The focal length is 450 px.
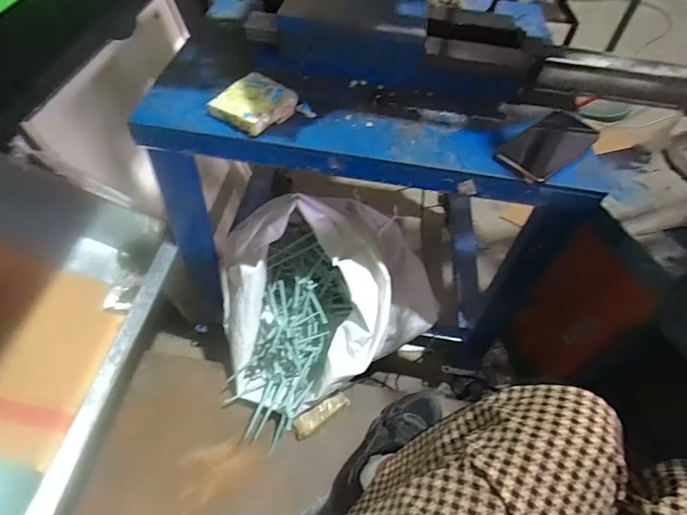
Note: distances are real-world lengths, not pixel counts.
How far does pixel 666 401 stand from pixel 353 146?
0.619 m

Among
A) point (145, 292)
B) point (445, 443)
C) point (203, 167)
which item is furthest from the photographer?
point (203, 167)

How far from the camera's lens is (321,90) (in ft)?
2.183

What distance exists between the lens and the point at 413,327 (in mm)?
902

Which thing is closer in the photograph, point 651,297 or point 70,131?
point 651,297

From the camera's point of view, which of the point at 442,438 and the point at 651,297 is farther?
the point at 651,297

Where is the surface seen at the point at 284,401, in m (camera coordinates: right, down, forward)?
(-0.111, 0.270, 0.845)

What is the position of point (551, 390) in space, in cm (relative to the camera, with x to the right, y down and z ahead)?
(21.6, 13.8, 46.5)

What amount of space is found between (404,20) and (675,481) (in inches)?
24.15

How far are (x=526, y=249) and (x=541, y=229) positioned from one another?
5.4cm

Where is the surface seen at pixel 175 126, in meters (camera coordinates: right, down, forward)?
(-0.227, -0.178, 0.609)

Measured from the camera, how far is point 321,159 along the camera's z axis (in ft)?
1.995

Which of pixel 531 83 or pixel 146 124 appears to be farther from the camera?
pixel 531 83

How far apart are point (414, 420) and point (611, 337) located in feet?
1.212

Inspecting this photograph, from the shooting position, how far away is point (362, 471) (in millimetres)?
756

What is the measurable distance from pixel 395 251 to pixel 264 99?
42.6cm

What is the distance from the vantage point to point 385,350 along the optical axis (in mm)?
868

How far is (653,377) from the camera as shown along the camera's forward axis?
0.698m

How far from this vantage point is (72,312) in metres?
0.812

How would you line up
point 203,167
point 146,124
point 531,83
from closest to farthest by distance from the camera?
point 146,124
point 531,83
point 203,167

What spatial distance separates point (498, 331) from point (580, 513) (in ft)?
1.766

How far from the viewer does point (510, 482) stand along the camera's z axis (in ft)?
1.293

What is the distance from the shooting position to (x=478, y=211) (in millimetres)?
1558
